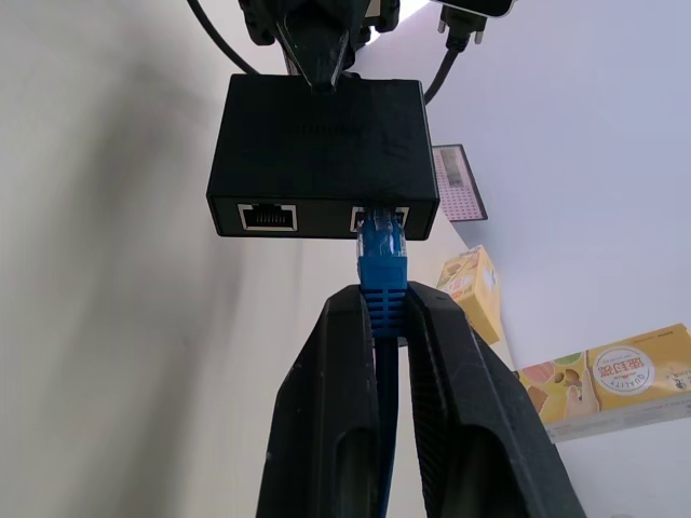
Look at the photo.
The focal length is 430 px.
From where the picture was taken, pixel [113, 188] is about 19.3 cm away.
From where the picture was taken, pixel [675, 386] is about 40.1 cm away.
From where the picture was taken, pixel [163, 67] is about 26.6 cm away.
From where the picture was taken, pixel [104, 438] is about 14.5 cm away.
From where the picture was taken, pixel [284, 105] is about 13.4 cm away.
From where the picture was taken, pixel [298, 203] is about 11.8 cm away.
